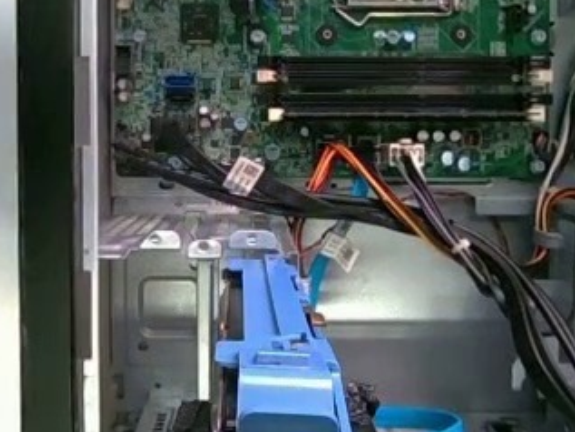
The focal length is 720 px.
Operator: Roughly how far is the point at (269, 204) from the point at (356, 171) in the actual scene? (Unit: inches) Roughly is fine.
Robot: 2
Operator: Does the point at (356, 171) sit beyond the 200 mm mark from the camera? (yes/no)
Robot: yes
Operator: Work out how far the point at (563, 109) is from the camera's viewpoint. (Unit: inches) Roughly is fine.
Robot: 16
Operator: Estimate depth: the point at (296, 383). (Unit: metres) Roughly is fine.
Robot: 0.13
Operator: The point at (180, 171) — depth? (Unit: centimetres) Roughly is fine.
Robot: 35
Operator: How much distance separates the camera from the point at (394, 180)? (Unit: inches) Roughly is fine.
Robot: 16
